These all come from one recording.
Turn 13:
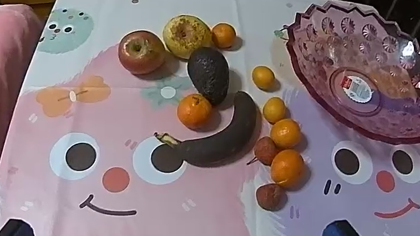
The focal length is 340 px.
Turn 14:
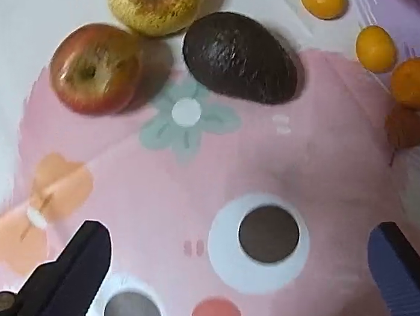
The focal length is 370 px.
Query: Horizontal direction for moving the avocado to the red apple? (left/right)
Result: left
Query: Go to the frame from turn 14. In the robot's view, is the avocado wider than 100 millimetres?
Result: no
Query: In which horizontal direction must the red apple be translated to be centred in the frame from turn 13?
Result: right
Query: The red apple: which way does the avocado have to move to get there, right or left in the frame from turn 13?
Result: left
